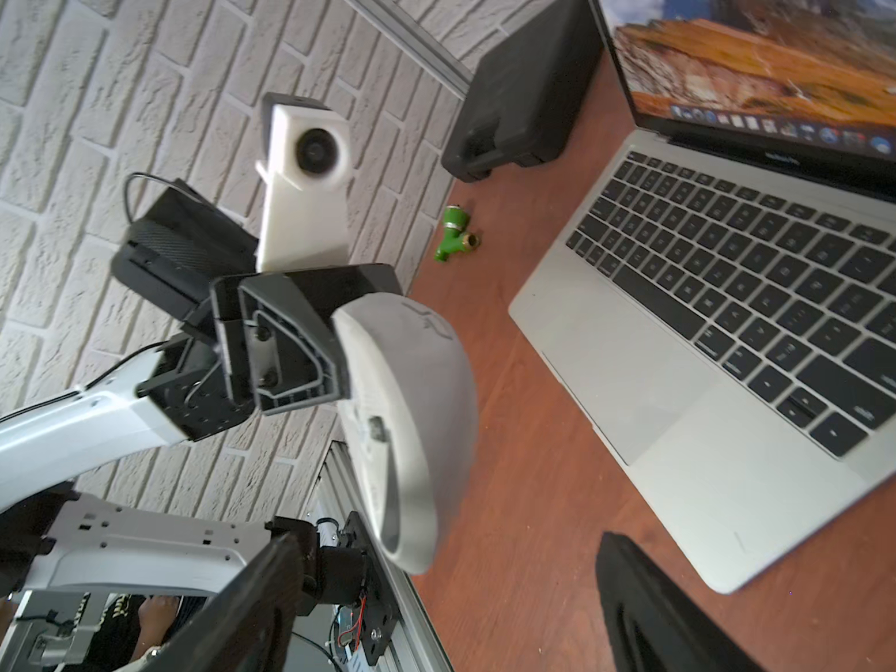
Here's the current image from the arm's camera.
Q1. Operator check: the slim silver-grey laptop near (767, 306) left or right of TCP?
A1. Right.

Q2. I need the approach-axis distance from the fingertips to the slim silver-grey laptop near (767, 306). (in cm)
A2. Around 15.9 cm.

